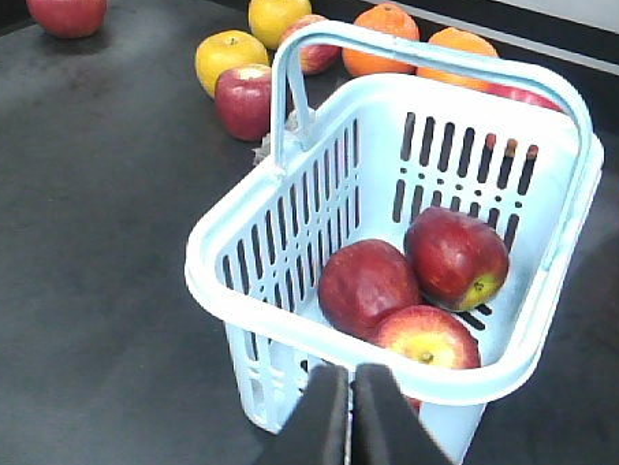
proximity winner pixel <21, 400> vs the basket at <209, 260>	the basket at <209, 260>
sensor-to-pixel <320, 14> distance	91.9 centimeters
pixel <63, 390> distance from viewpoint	49.0 centimeters
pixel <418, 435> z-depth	9.1 centimeters
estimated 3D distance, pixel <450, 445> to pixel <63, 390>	27.7 centimeters
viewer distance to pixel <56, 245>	61.0 centimeters
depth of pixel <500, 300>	54.3 centimeters
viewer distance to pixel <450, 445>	37.2 centimeters
